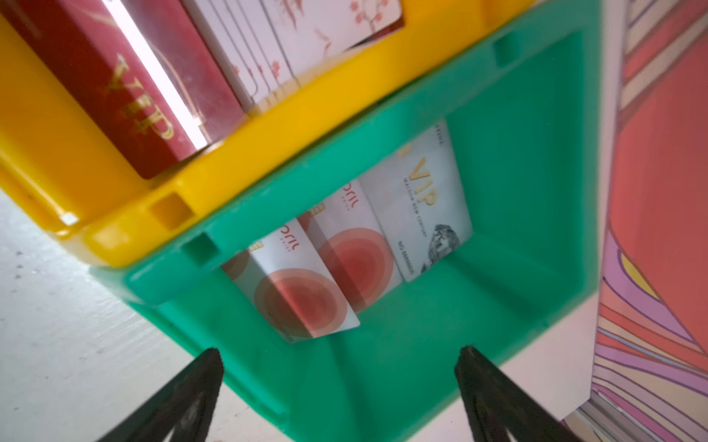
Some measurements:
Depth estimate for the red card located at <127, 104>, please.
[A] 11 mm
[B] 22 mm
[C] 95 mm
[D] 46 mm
C
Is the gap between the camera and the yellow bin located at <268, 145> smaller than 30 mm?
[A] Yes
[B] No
B
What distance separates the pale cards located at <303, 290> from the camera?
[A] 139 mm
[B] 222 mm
A
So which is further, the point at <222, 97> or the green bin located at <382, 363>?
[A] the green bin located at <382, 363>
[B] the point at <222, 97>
A
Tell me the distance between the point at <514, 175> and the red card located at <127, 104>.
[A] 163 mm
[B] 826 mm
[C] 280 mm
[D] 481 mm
A
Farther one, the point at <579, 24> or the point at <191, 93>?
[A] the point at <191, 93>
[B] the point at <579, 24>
A
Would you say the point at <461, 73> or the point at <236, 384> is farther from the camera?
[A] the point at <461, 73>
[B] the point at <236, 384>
B
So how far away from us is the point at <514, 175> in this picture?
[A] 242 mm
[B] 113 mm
B
